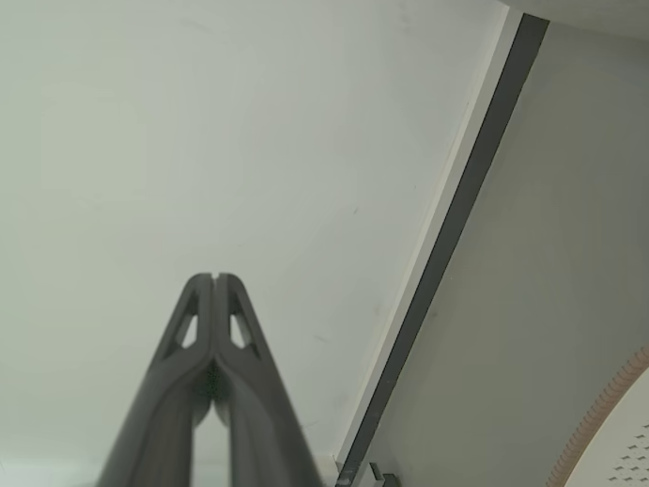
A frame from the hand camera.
Relative to the camera, the spot at (66,151) sits at a depth of 60.6 cm.
In camera coordinates, the spot at (64,388) has a depth of 82.6 cm.
In camera coordinates, the spot at (555,125) has a depth of 68.9 cm.
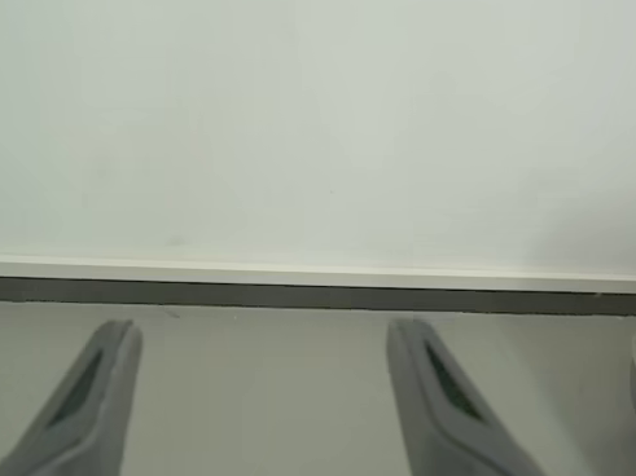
Relative to the camera, the spot at (112,179) sits at a depth of 74.5 cm.
In camera coordinates, the spot at (538,212) has a depth of 87.7 cm.
In camera coordinates, the spot at (123,108) has a depth of 70.4 cm.
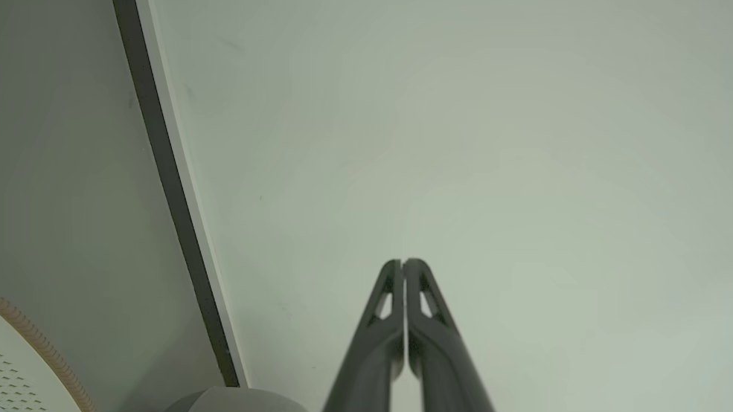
Relative to the camera, the spot at (288,404) sits at a depth of 68.8 cm.
In camera coordinates, the spot at (682,35) has a depth of 57.1 cm.
In camera coordinates, the spot at (506,80) has a depth of 63.3 cm.
